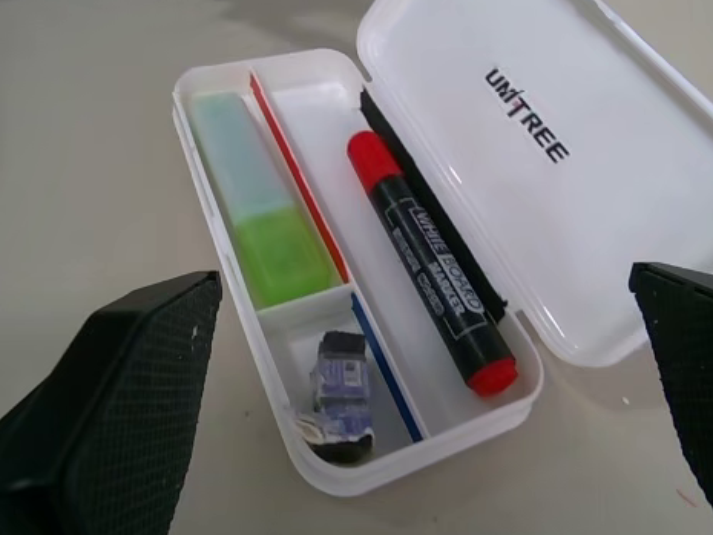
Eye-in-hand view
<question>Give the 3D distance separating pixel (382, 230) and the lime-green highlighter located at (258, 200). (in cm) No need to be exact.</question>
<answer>5</answer>
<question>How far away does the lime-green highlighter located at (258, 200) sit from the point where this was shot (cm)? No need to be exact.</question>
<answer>24</answer>
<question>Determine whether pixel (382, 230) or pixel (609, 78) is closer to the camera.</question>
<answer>pixel (609, 78)</answer>
